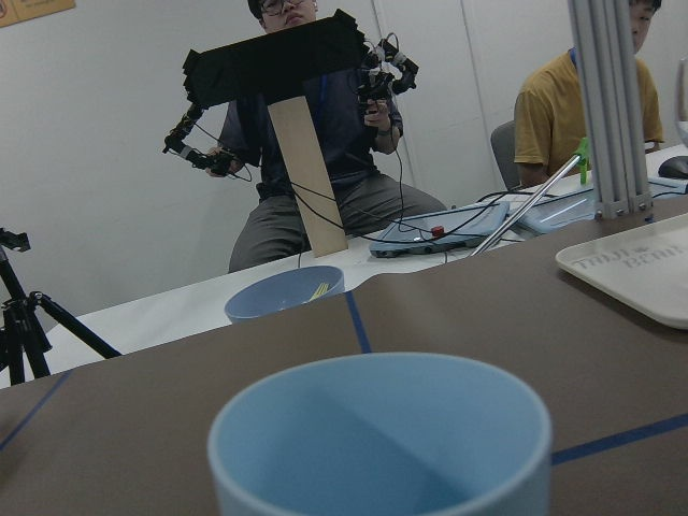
Operator: Say how far the surface at (626, 439) is from the surface at (22, 99). Report lengths in inches.
Robot: 105.6
Operator: I want to know how far the surface at (345, 172) is from the camera. Report lengths in inches.
Robot: 64.5
Operator: How far is the surface at (202, 319) from the surface at (345, 172), in inches?
Robot: 30.3
